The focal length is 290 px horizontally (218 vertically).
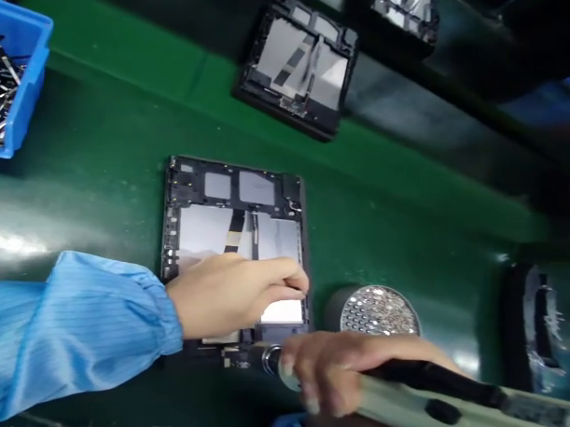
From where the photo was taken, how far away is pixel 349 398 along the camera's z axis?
0.535ft

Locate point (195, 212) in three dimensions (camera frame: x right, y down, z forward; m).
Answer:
(-0.074, -0.002, 0.261)

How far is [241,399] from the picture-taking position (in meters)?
0.247

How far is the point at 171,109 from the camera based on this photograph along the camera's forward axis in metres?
0.297

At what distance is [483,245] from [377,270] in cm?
24.3

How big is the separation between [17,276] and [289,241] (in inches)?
10.05

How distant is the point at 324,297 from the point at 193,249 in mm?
181

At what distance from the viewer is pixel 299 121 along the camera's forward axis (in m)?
0.411

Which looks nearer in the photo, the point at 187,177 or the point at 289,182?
the point at 187,177

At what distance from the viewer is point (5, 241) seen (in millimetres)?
155

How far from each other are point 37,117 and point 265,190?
0.232m

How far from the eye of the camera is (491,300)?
57.9 centimetres

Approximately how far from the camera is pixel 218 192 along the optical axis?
11.24 inches

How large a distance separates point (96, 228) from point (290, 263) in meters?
0.152

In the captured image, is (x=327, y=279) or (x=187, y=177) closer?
(x=187, y=177)

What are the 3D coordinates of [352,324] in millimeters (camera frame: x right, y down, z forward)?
(64, 153, 357)

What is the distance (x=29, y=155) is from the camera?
0.613 feet

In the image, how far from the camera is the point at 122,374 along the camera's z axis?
0.141m

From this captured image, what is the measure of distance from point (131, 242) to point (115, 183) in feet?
0.234

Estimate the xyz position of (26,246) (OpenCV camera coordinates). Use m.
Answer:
(-0.180, 0.031, 0.165)
